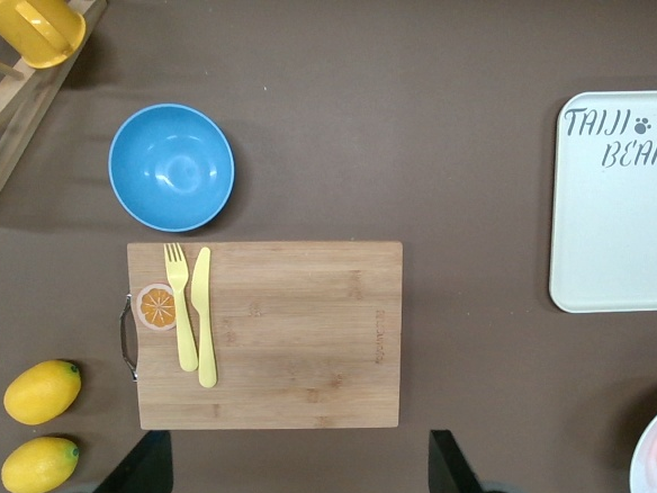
fingertips to the orange near column 156, row 303 along approach axis (inches) = 14.2
alignment offset from the gripper axis to the pale yellow utensil near column 176, row 265 (inches; use signs: + is right and up) = (-6.8, +1.7)
L/R offset from the gripper to the orange near column 156, row 303 (inches; count right as positive) = -7.8
end effector to the cutting board near column 306, row 312 axial (inches) = 14.5
